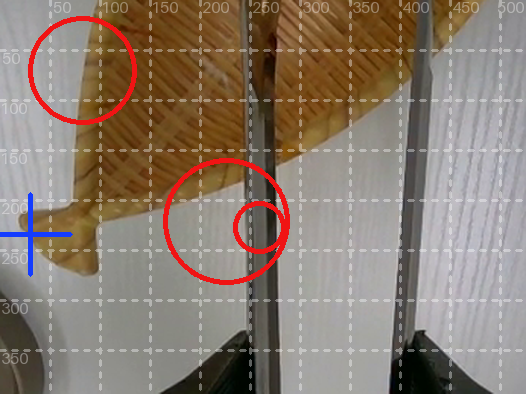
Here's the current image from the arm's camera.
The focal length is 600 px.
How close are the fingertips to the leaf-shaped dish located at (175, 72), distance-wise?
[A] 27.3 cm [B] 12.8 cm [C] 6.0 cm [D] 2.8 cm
[B] 12.8 cm
